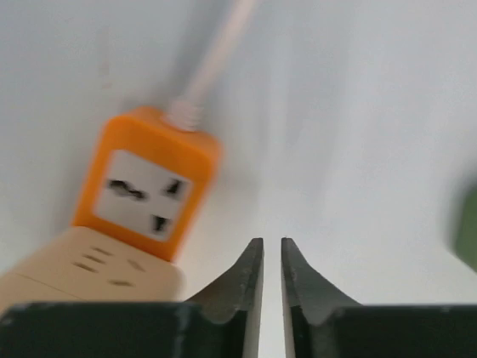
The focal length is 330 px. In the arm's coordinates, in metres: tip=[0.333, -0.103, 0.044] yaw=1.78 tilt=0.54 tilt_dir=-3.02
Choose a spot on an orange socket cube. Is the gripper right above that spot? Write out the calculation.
Orange socket cube: pixel (144, 191)
Spot straight below the gripper: (268, 216)
Offset right in the image ≈ -0.054 m
Offset up in the image ≈ 0.025 m
Image right, in the arm's axes = (cos(yaw), sin(yaw)) = (cos(1.78), sin(1.78)) = (-0.208, 0.978)
Image up, in the arm's axes = (-sin(yaw), cos(yaw)) = (-0.978, -0.208)
Move = offset right · image right + offset up · image up = -0.054 · (-0.208, 0.978) + 0.025 · (-0.978, -0.208) = (-0.013, -0.058) m
Target = tip + move = (0.333, -0.103) + (-0.013, -0.058) = (0.320, -0.161) m
Length of the move = √((-0.013)² + (-0.058)²) = 0.059 m
Lined up (within 0.02 m)? 0.059 ≥ 0.02, so no
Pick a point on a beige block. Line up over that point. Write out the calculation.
Beige block: pixel (85, 273)
Spot straight below the gripper: (268, 216)
Offset right in the image ≈ -0.069 m
Offset up in the image ≈ 0.003 m
Image right, in the arm's axes = (cos(yaw), sin(yaw)) = (cos(1.78), sin(1.78)) = (-0.208, 0.978)
Image up, in the arm's axes = (-sin(yaw), cos(yaw)) = (-0.978, -0.208)
Move = offset right · image right + offset up · image up = -0.069 · (-0.208, 0.978) + 0.003 · (-0.978, -0.208) = (0.011, -0.068) m
Target = tip + move = (0.333, -0.103) + (0.011, -0.068) = (0.344, -0.171) m
Length of the move = √(0.011² + (-0.068)²) = 0.069 m
Lined up before the move (within 0.02 m)? 0.069 ≥ 0.02, so no
